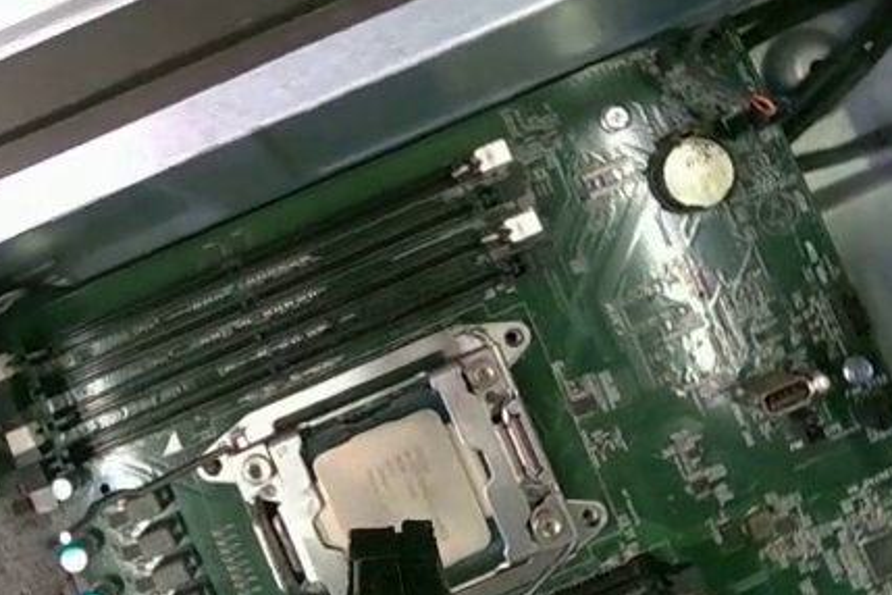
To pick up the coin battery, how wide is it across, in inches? 1.0
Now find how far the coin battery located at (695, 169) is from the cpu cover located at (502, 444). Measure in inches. 3.7
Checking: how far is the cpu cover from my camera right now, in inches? 9.1
